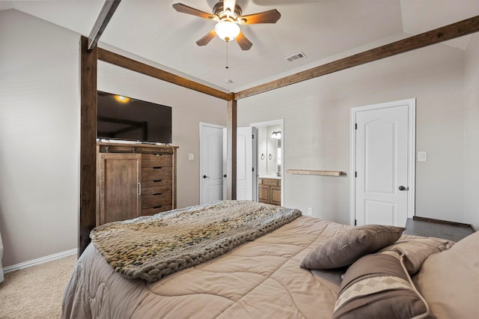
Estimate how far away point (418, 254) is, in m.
0.97
